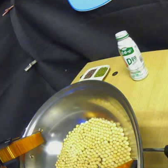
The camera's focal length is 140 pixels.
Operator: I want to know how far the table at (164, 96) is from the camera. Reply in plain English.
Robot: From the lens, the table at (164, 96) is about 33.1 cm away.
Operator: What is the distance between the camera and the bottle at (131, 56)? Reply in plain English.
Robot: From where the picture was taken, the bottle at (131, 56) is about 40.4 cm away.
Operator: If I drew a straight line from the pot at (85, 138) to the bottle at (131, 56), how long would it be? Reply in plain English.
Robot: The actual distance between the pot at (85, 138) and the bottle at (131, 56) is close to 31.0 cm.
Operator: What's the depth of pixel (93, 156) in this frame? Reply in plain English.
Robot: The camera sees pixel (93, 156) at a depth of 18.7 cm.
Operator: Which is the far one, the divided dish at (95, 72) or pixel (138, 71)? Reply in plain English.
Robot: Comparing how far the divided dish at (95, 72) and pixel (138, 71) are from the camera, the farther is the divided dish at (95, 72).
